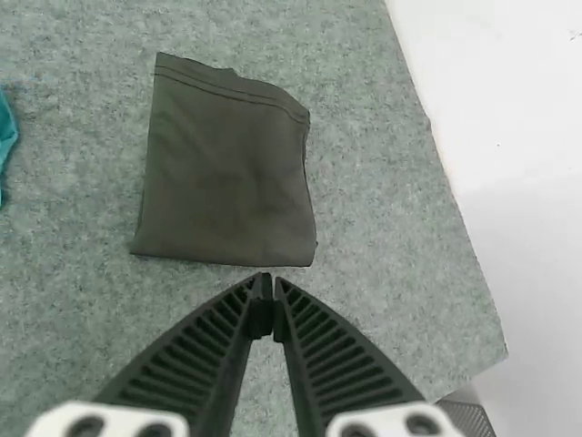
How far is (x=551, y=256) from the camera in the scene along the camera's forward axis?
1.459 ft

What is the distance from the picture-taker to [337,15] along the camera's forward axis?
0.49m

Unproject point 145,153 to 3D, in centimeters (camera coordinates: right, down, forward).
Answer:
(-13.0, -5.5, 34.6)

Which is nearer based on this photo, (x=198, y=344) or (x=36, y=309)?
(x=198, y=344)

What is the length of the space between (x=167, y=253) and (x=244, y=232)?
0.206ft

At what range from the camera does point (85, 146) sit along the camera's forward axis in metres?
0.32

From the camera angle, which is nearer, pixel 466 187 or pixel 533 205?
pixel 533 205

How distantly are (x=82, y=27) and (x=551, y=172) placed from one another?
18.06 inches

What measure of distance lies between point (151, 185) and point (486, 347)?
399 millimetres

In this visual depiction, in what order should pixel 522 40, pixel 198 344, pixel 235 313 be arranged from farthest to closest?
pixel 522 40 > pixel 235 313 > pixel 198 344

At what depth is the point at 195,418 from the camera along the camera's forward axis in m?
0.08

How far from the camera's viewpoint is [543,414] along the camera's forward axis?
0.59 metres

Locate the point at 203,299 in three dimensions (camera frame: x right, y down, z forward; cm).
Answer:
(-8.0, 6.6, 33.8)

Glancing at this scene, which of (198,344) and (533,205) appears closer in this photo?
(198,344)

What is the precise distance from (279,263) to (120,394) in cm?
27.5

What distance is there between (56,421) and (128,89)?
13.21 inches

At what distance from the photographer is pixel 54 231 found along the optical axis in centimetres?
30.0

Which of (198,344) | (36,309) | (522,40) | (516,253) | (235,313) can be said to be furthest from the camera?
(516,253)

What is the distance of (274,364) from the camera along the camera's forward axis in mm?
351

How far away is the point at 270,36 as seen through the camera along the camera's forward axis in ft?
1.43

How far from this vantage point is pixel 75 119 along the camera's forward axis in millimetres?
325

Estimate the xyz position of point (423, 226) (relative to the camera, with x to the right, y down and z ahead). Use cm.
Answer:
(14.1, 0.8, 47.1)

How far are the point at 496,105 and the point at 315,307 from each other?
1.368 ft
